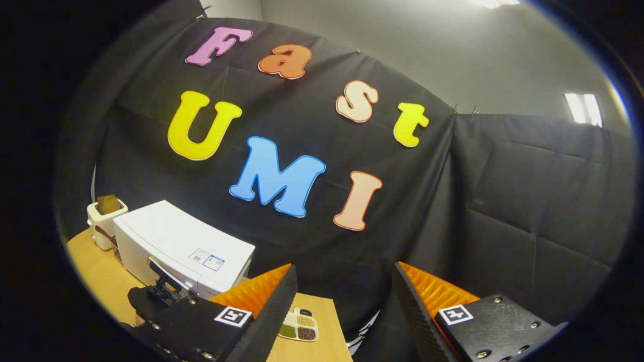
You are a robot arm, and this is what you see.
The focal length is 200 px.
> Check whether point column 235, row 179 lies at a greater depth than point column 450, row 110.
No.
> Please compute the straight-line distance between point column 269, row 237 and point column 235, row 179. In millimeters, please.
311
> What's the z-distance of point column 308, row 105 from the camera, in millimeters?
809
> From where this photo was taken, how far away is point column 492, row 187, in millimeters?
612
> How much distance separates the camera from point column 497, row 204, in millimeters?
558
